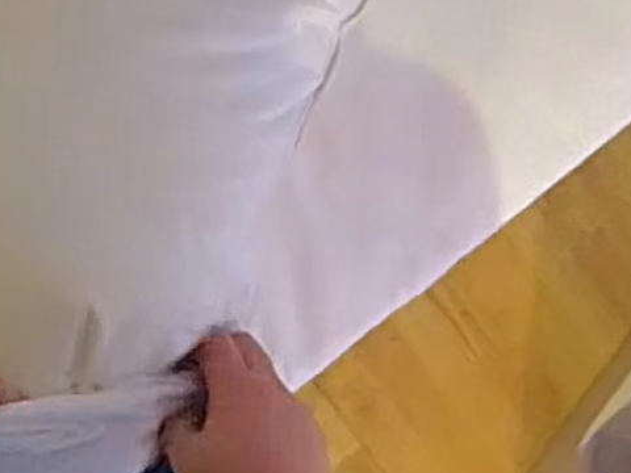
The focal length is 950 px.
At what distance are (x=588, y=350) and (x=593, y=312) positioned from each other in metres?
0.05

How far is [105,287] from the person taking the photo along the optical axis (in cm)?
55.6

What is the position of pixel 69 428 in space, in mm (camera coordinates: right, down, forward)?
(-137, 106, 519)

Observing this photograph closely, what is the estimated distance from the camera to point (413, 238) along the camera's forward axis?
83.2 centimetres

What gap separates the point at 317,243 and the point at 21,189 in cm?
30.6

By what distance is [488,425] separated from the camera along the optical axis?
1373 millimetres

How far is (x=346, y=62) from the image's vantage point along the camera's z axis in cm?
79.8

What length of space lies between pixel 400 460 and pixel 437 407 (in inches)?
3.43

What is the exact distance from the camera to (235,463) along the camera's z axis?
0.55 meters

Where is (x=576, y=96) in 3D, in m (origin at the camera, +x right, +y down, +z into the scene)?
(0.223, -0.123, 0.860)

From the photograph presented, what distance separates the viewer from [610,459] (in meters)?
1.35

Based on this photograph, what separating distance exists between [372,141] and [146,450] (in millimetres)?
357

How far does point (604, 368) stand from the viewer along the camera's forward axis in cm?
139.8

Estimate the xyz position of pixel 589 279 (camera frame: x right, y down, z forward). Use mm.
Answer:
(375, 56, 1397)

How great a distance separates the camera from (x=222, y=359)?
1.854 ft

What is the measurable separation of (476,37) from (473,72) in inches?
1.18

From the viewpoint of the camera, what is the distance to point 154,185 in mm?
592

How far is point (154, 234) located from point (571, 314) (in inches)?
36.80
